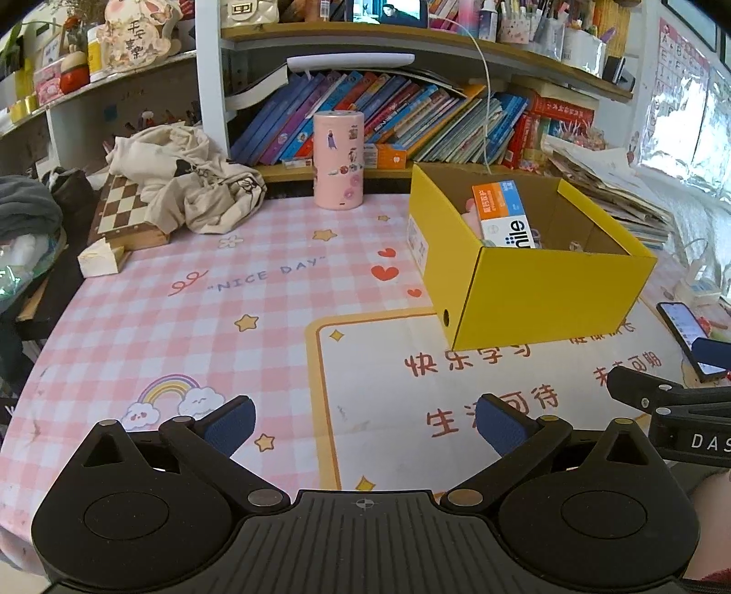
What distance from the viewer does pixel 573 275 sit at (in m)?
0.270

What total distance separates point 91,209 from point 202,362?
407mm

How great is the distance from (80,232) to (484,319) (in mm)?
622

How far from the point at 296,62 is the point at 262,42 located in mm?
154

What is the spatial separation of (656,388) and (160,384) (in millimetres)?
365

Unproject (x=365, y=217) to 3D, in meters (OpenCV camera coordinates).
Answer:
(-0.002, -0.156, 0.528)

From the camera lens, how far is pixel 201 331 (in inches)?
12.85

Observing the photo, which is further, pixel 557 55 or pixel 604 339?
pixel 557 55

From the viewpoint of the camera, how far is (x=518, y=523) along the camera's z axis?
4.9 centimetres

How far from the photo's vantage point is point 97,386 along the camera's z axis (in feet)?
0.851

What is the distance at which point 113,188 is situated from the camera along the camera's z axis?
43.7 cm

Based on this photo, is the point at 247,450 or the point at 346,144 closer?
the point at 247,450

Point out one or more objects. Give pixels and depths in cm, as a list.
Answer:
- table (151, 315): 34.1 cm

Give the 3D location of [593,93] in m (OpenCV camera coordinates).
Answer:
(0.560, -0.551, 0.569)

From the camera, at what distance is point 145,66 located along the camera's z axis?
0.374 meters

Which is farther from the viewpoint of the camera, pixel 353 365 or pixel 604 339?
pixel 604 339

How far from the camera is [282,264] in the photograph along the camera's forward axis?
421 mm

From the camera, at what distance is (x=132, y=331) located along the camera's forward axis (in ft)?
1.051
